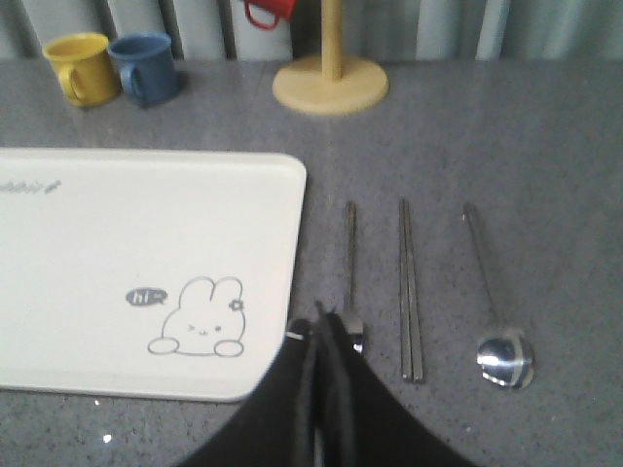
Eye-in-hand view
excess range of the spot at pixel column 45, row 150 relative to the spot at pixel column 269, row 450: 43.9 centimetres
the spot at pixel column 467, row 183 observed depth: 46.3 centimetres
the spot at pixel column 45, row 150–the spot at pixel column 413, row 78 distance: 44.2 centimetres
nearer of the spot at pixel column 313, row 269 and the spot at pixel column 243, row 428: The spot at pixel column 243, row 428
depth at the spot at pixel column 413, row 78: 62.5 centimetres
depth reading for the spot at pixel column 231, row 385: 31.8 centimetres
direct distance the spot at pixel column 313, row 269–the spot at pixel column 269, row 450: 32.6 centimetres
d(the spot at pixel column 243, row 428, the spot at pixel column 231, row 385): 26.3 centimetres
